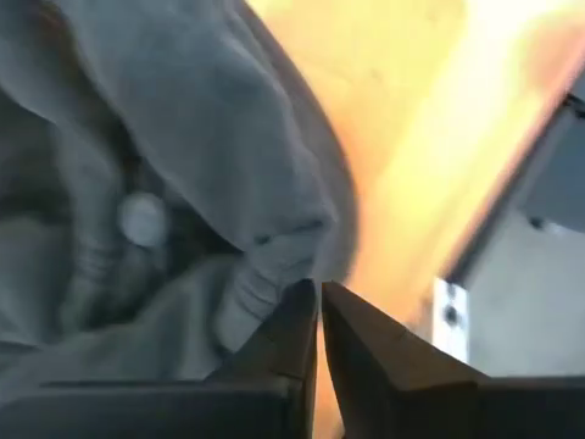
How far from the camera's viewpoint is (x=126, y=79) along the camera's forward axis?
13.6 cm

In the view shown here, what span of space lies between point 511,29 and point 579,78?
0.043 meters

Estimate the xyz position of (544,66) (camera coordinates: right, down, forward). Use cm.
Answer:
(12.0, -7.3, 19.2)

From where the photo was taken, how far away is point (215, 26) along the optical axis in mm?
130

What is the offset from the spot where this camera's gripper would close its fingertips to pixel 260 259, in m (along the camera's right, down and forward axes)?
(-0.018, -0.005, 0.043)

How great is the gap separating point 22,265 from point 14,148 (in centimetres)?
5.1

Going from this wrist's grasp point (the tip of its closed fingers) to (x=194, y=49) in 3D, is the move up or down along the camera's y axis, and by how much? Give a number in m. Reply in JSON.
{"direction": "up", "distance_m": 0.078}

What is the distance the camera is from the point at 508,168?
8.28 inches

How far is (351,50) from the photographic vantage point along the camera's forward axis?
0.182 metres

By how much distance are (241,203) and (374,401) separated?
0.099 metres

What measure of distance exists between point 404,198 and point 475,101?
0.057 m

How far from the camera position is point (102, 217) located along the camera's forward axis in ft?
0.551

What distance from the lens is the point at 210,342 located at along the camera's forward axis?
164 mm

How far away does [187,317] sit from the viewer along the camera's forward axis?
6.58 inches

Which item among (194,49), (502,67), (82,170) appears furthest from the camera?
(502,67)

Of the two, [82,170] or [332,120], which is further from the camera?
[332,120]

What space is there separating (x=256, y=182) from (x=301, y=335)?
0.280 ft

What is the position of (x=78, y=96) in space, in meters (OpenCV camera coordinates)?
(-0.085, -0.049, 0.152)

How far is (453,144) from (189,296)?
14.9cm

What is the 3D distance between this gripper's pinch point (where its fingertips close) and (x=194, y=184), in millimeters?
68

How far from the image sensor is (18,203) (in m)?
0.172

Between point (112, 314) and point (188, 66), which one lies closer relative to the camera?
point (188, 66)

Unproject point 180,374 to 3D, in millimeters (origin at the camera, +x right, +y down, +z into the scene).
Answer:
(-47, 66, 164)

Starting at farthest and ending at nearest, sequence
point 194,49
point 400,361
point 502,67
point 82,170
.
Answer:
point 502,67 > point 82,170 > point 194,49 > point 400,361

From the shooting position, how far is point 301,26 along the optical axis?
176 millimetres

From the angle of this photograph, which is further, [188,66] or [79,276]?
[79,276]

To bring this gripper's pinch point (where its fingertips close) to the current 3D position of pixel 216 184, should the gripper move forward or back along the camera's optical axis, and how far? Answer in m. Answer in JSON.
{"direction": "forward", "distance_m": 0.041}
